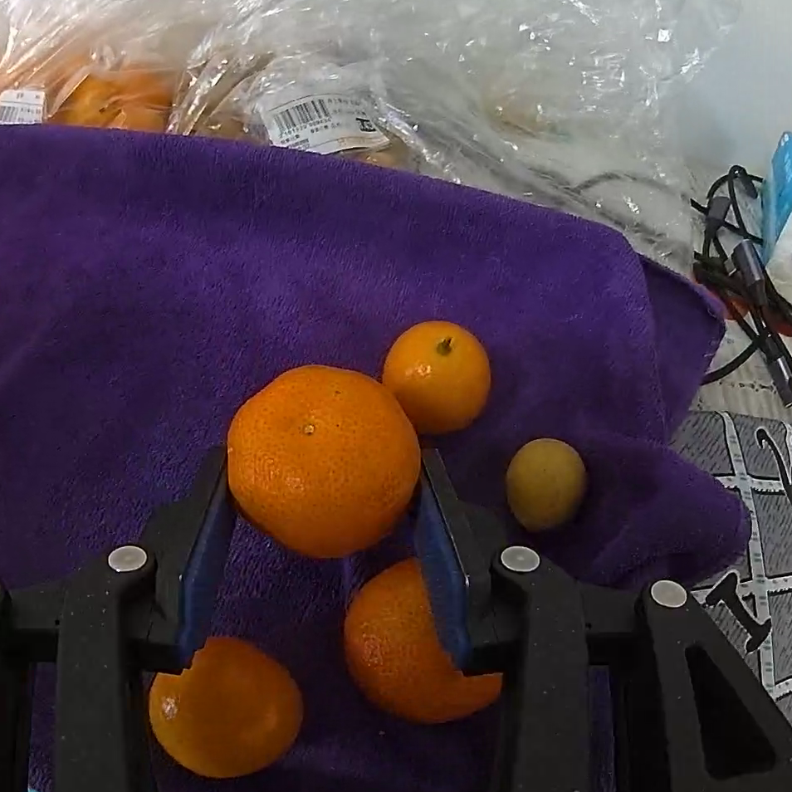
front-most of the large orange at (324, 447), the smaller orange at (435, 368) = The large orange.
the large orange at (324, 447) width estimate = 4 centimeters.
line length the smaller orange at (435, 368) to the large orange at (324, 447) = 5 centimeters.
